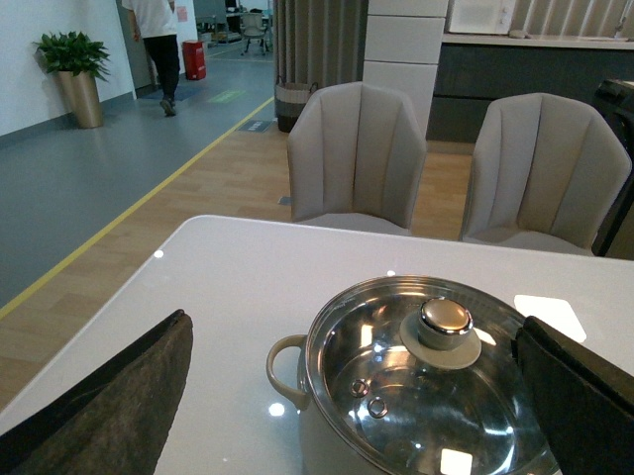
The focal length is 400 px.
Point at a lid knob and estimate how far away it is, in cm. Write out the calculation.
Location: (446, 324)
Edges: (417, 324), (472, 324)
Apparent size = 472 - 417 = 55 px
Actual size: about 4.4 cm
Depth = focal length * actual size / apparent size = 400 * 4.4 / 55 = 32.0 cm
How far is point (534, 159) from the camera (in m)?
1.30
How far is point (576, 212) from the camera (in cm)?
131.8
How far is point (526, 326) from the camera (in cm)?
9.8
